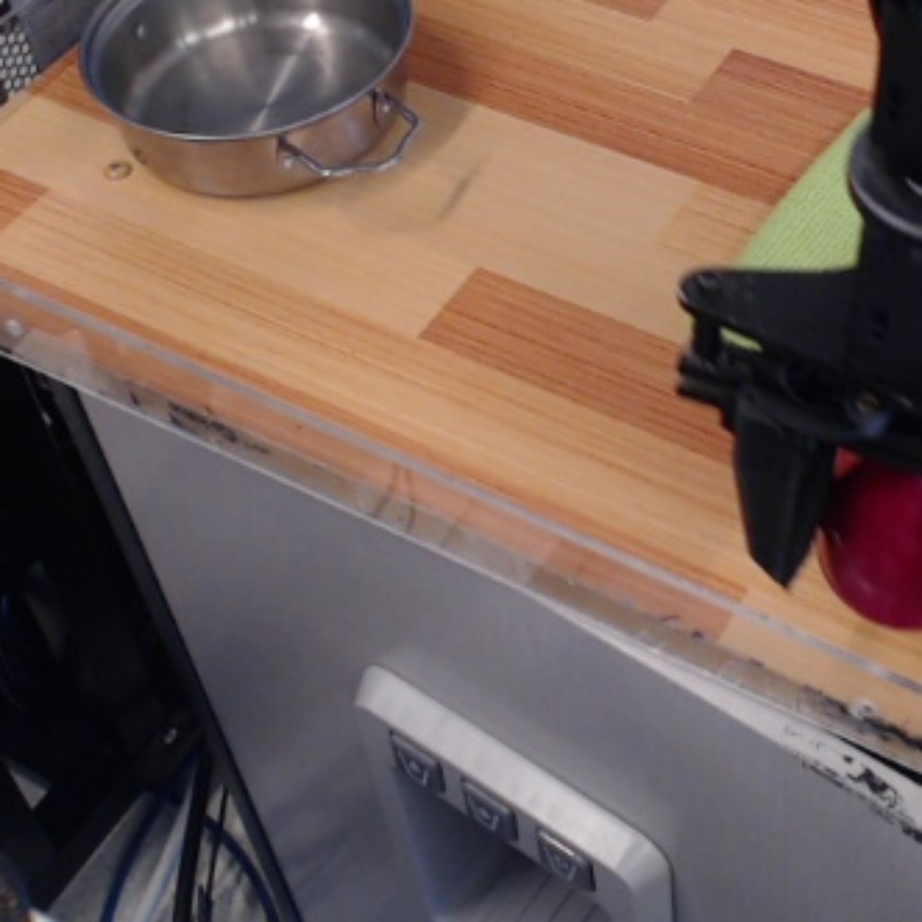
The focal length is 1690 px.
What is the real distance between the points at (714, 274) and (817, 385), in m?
0.031
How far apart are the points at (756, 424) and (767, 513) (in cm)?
2.5
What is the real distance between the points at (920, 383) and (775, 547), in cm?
6.1
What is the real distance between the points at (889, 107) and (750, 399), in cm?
7.5
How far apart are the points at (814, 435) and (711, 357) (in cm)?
2.7
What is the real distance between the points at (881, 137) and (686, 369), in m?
0.078
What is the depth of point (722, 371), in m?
0.346
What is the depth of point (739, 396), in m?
0.347
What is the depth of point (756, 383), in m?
0.339
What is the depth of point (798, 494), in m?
0.347
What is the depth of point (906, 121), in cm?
28.7
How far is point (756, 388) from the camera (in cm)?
33.8
